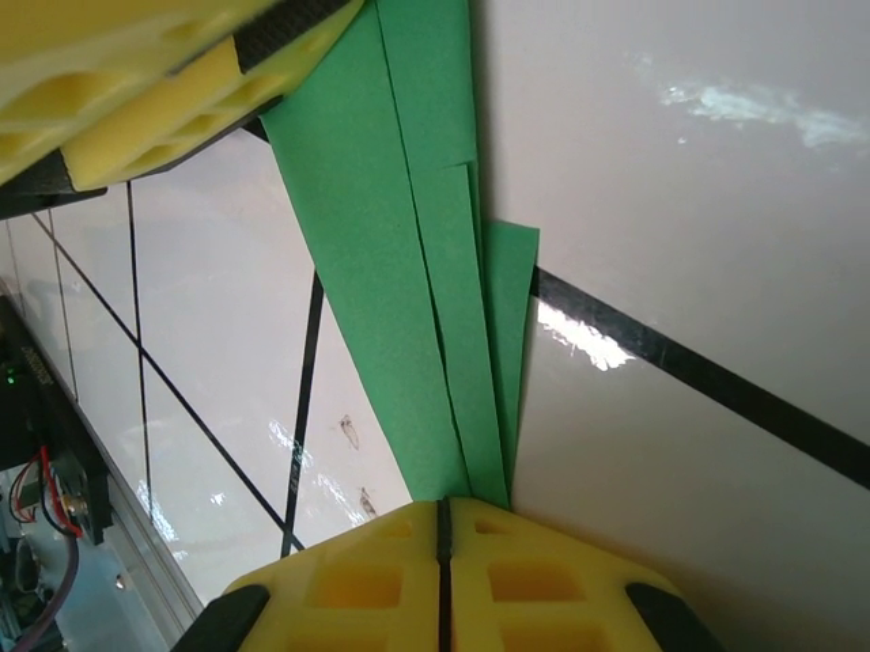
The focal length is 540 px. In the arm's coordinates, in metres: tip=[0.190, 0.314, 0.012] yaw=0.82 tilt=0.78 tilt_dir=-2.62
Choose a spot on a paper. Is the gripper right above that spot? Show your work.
Paper: pixel (408, 270)
Going straight down, the gripper lands at: (460, 520)
Gap right in the picture ≈ -0.006 m
Gap up in the picture ≈ 0.045 m
Picture right, in the arm's axes = (cos(yaw), sin(yaw)) = (cos(0.82), sin(0.82)) = (0.682, 0.731)
Picture up, in the arm's axes = (-sin(yaw), cos(yaw)) = (-0.731, 0.682)
Move = gap right · picture right + gap up · picture up = -0.006 · (0.682, 0.731) + 0.045 · (-0.731, 0.682) = (-0.037, 0.026) m
Target = tip + move = (0.190, 0.314) + (-0.037, 0.026) = (0.153, 0.340) m
Length of the move = √((-0.037)² + 0.026²) = 0.045 m
Lined up (within 0.02 m)? 0.045 ≥ 0.02, so no
